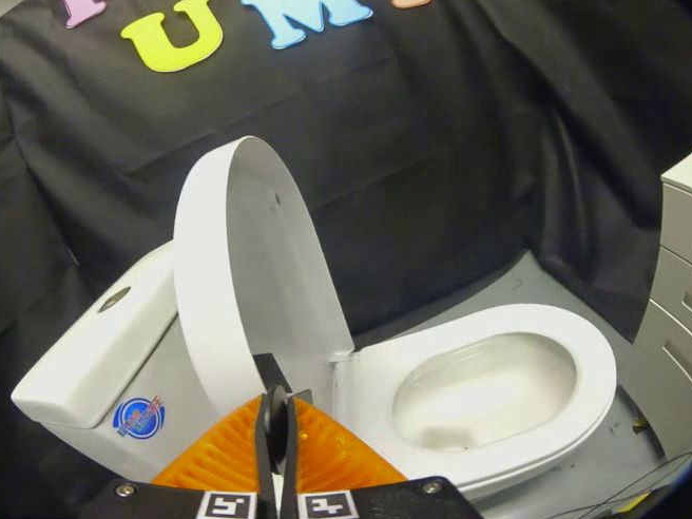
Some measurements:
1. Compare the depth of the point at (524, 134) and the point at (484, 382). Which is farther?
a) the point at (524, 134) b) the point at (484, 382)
a)
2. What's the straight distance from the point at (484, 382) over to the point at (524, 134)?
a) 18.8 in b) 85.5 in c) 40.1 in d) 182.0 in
c)
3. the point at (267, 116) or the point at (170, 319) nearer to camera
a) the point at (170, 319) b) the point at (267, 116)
a)
